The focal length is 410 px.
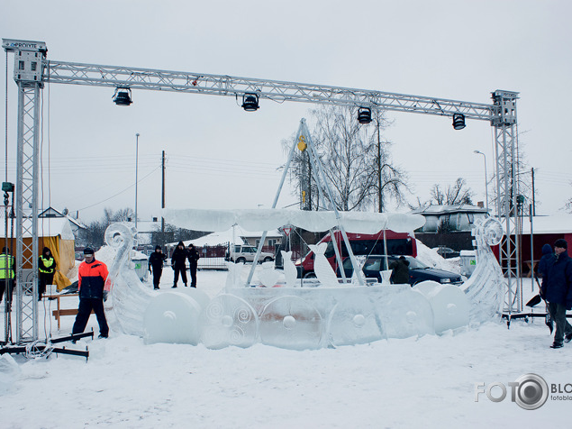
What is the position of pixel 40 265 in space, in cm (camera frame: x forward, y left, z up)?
(1228, 740, -153)

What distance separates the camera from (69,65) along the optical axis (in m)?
7.69

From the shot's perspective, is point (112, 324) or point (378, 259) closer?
point (112, 324)

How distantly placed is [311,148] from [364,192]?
1695 cm

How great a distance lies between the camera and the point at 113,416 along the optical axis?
4.00 m

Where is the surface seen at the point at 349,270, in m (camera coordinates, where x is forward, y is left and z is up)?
(14.20, -2.18, -1.94)

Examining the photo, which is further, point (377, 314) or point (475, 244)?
point (475, 244)

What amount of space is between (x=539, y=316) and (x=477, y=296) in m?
1.45

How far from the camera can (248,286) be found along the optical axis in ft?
26.9

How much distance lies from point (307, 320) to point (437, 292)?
2.57 metres

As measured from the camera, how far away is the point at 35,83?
6722mm

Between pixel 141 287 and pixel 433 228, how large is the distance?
135 feet

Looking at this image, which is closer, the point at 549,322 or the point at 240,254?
the point at 549,322

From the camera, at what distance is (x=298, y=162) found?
25963 mm

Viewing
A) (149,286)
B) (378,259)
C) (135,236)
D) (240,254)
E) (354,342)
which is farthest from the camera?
(240,254)

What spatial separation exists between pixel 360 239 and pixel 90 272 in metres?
13.4

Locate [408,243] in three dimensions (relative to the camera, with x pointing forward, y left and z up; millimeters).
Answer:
(17871, -5316, -1271)

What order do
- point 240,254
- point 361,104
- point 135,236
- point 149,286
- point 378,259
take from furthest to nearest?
point 240,254, point 149,286, point 378,259, point 361,104, point 135,236

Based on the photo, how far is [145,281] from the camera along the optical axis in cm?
1709

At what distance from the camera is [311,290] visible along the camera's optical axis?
22.1ft

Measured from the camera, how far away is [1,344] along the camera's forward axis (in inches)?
244

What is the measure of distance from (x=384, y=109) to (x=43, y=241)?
13827mm

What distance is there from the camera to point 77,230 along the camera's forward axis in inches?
2714
